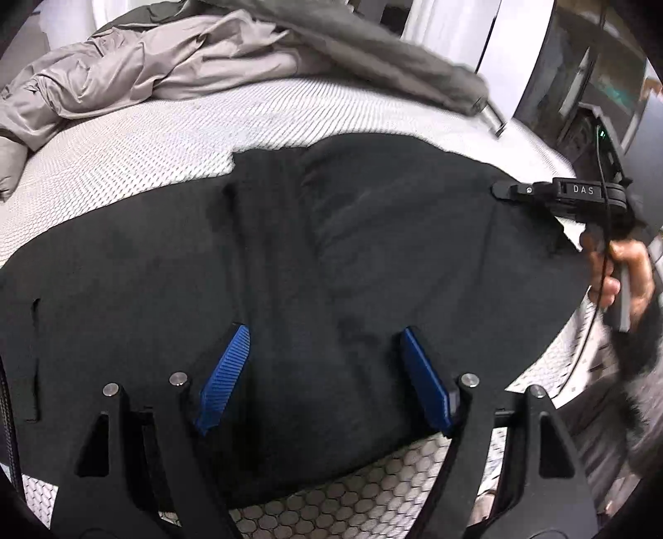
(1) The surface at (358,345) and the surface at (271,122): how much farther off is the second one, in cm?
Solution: Roughly 23.5 cm farther from the camera.
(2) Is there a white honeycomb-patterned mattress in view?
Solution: yes
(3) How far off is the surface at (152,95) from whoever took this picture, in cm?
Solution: Roughly 36.5 cm from the viewpoint.
